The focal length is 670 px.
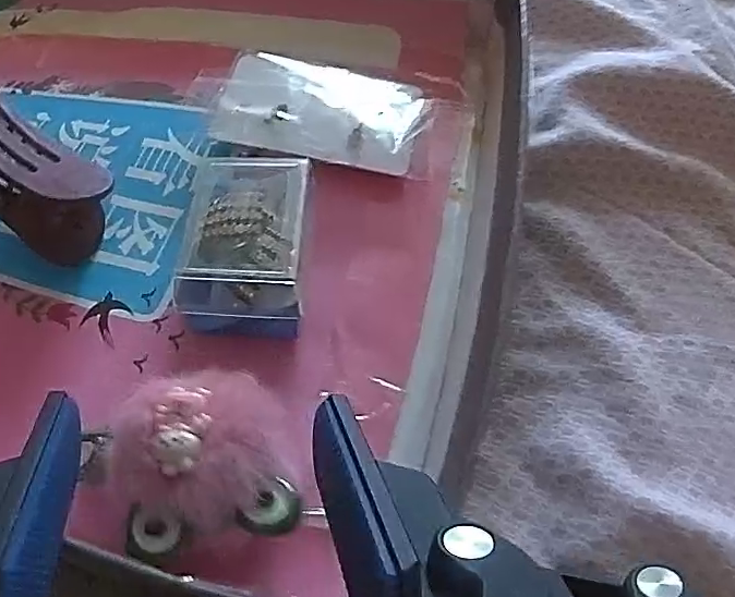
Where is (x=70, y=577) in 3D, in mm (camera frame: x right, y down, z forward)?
(-63, 65, 131)

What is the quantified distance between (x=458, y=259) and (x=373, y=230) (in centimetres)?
2.6

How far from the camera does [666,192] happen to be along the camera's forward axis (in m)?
0.203

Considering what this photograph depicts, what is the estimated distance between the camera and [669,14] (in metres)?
0.266

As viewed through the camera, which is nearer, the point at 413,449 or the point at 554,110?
the point at 413,449

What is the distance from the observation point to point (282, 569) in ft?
0.456

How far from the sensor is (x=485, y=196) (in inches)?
7.39

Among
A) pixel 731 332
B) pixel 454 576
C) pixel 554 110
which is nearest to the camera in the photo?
pixel 454 576

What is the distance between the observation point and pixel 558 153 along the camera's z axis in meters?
0.209

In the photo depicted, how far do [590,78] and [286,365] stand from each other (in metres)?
0.148

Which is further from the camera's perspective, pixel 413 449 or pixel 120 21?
pixel 120 21

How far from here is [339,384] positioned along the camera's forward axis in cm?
16.6

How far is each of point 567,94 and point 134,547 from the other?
19.4cm

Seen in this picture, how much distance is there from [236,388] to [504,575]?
0.074m

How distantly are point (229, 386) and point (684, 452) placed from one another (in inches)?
4.54

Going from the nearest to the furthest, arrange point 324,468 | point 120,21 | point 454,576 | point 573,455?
point 454,576, point 324,468, point 573,455, point 120,21

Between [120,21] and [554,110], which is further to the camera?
[120,21]

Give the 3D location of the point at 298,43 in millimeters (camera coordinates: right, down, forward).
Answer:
(-24, -98, 245)

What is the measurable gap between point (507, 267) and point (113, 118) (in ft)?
0.487

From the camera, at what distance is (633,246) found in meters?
0.194

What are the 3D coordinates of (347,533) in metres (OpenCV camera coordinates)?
(-0.002, 0.035, 0.095)

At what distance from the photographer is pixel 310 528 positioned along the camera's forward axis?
0.145 m

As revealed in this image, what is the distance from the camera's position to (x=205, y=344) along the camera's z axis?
16.9 centimetres
